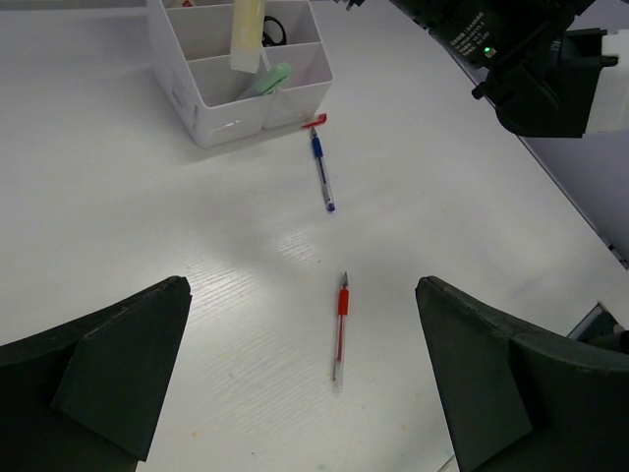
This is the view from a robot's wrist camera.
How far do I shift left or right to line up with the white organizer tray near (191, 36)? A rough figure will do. left by 14 cm
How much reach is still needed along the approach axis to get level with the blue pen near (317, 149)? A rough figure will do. 35 cm
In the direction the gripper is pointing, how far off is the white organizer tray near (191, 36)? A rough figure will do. 37 cm
